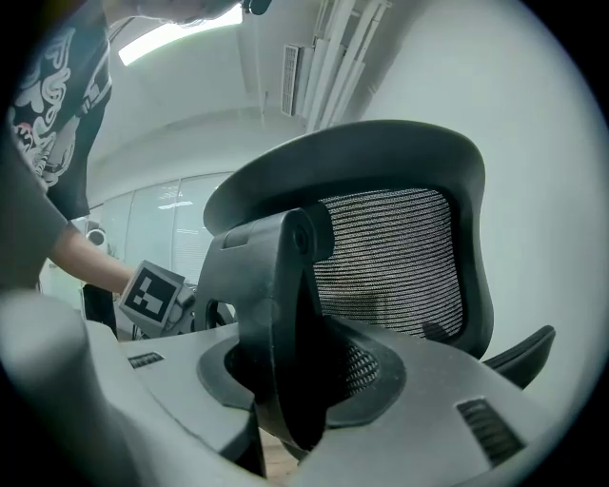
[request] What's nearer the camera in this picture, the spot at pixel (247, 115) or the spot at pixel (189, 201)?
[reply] The spot at pixel (189, 201)
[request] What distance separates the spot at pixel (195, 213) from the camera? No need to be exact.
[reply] Approx. 5ft
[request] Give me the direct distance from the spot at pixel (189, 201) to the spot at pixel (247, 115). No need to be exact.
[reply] Approx. 6ft
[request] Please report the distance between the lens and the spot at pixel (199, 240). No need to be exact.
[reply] Approx. 5ft
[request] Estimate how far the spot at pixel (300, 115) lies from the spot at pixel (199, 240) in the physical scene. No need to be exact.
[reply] Approx. 7ft
